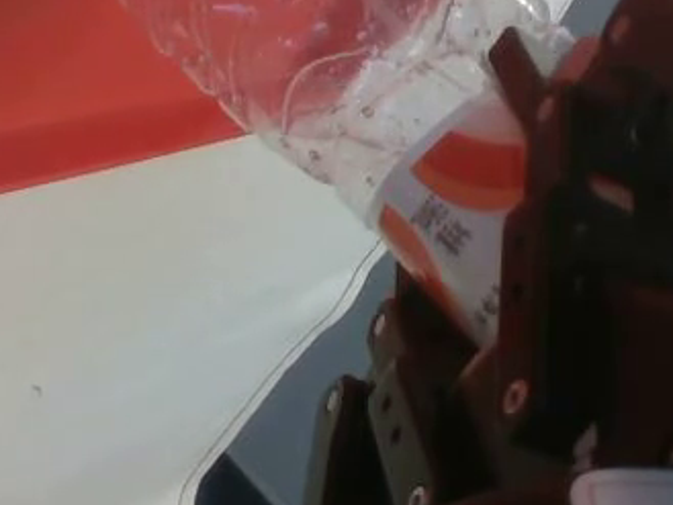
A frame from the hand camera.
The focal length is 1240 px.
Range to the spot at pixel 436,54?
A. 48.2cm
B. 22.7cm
B. 22.7cm
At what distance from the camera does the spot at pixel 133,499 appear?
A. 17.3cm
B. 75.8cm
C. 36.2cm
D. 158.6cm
B. 75.8cm
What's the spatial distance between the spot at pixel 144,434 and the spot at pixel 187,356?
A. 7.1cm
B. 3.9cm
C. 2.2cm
A. 7.1cm
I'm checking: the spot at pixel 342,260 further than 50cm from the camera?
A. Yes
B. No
A. Yes
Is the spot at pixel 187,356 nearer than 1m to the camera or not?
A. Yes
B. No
A. Yes
